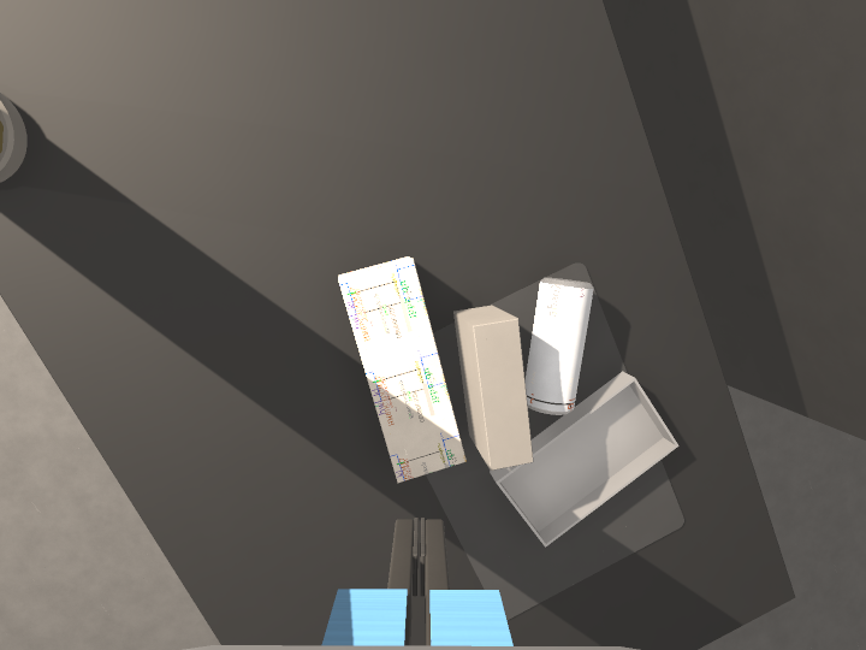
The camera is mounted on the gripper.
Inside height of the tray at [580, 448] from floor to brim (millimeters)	24 mm
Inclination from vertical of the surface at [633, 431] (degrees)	90°
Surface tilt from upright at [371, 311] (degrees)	90°
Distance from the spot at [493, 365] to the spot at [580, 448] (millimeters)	197 mm
